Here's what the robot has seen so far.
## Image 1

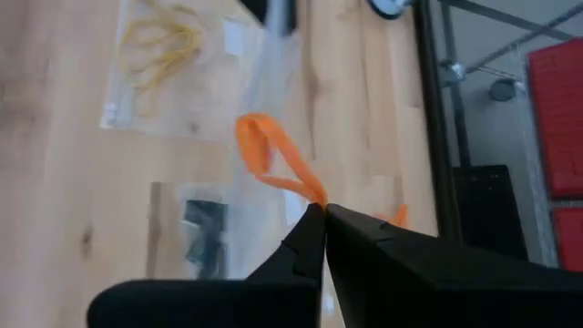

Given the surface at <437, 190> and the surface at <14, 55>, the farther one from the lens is the surface at <437, 190>.
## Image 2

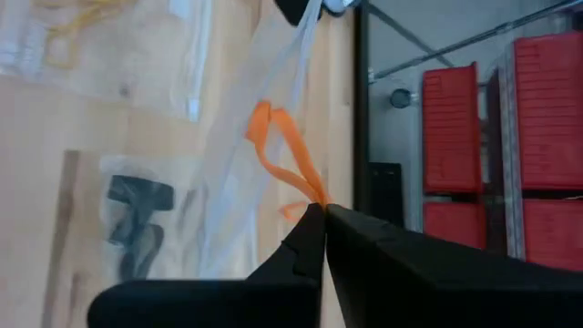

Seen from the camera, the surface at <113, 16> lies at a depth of 10.6 inches.
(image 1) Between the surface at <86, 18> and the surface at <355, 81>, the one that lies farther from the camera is the surface at <355, 81>.
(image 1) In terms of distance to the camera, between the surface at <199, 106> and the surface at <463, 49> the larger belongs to the surface at <463, 49>.
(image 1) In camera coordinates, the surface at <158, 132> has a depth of 11.9 inches.
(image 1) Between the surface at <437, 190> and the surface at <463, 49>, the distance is 60.2 inches.
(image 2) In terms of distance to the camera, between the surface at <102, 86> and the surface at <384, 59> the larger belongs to the surface at <384, 59>.
